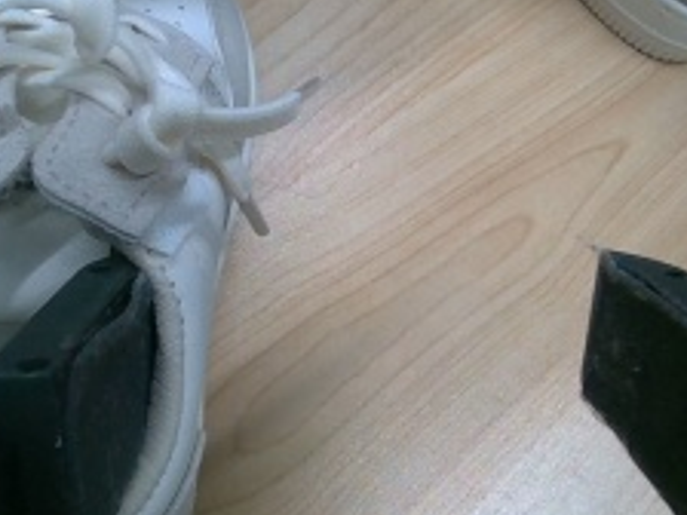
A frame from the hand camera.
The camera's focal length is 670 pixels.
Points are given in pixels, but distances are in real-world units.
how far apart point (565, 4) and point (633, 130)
52 millimetres
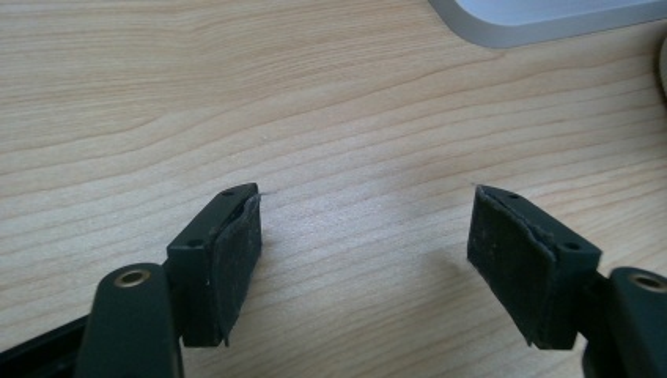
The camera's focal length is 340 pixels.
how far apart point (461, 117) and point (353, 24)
71 millimetres
